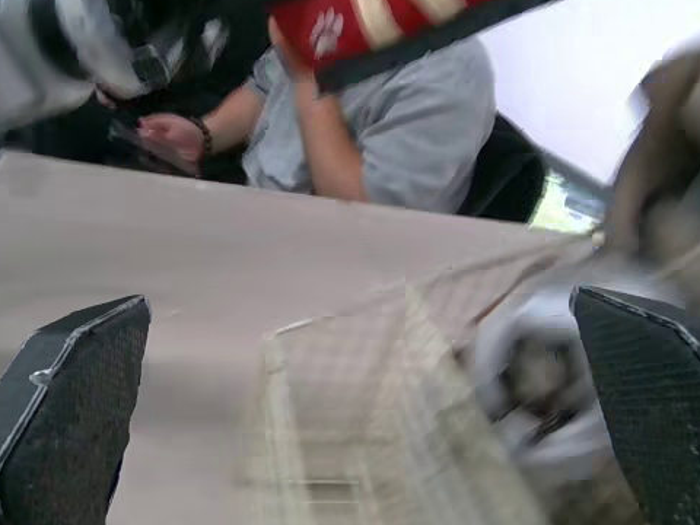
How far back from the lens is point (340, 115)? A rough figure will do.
I'd estimate 0.86 m.

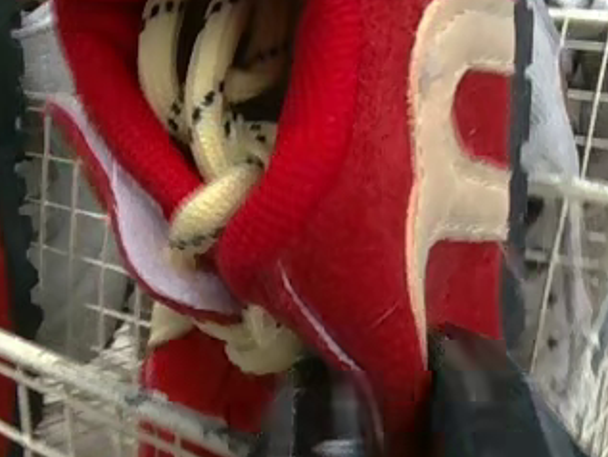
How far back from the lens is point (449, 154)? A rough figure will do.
I'd estimate 0.09 m.

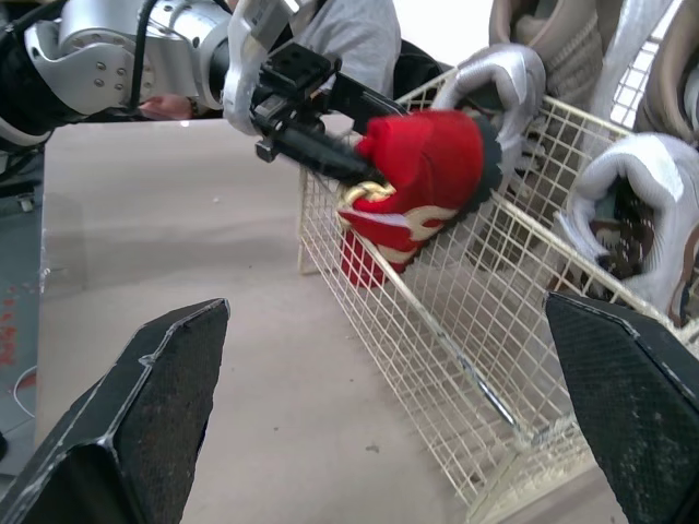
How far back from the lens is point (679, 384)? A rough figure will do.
I'd estimate 0.06 m.

